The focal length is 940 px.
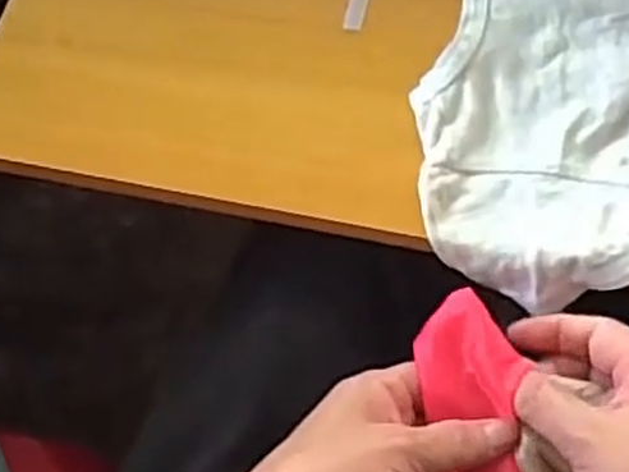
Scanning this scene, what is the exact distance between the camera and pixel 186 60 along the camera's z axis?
494mm

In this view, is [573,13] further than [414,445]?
Yes

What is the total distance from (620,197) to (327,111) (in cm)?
15.1

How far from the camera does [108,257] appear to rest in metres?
1.034

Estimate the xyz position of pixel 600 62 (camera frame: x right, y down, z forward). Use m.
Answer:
(0.146, -0.089, 0.477)

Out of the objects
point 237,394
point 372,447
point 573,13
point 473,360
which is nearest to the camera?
point 372,447

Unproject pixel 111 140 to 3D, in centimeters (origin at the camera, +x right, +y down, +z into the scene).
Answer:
(-9.7, -4.6, 45.9)

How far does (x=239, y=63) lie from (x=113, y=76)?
0.065m

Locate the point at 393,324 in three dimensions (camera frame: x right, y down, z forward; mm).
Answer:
(39, 44, 467)

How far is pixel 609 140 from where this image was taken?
0.461m

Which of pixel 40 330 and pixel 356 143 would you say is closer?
pixel 356 143

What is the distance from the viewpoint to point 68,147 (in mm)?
450

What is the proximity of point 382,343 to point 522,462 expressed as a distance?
0.103m

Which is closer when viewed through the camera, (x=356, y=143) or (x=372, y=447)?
(x=372, y=447)

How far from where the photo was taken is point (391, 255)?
0.467 meters

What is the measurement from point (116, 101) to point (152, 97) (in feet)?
0.058

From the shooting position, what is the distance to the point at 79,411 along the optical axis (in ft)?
3.135

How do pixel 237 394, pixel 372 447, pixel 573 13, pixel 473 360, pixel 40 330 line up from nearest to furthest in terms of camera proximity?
pixel 372 447 < pixel 473 360 < pixel 237 394 < pixel 573 13 < pixel 40 330

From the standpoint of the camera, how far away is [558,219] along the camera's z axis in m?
0.441

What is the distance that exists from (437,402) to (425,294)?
70 mm

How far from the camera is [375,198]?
1.482ft

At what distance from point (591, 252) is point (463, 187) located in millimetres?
68

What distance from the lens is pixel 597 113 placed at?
0.460 m
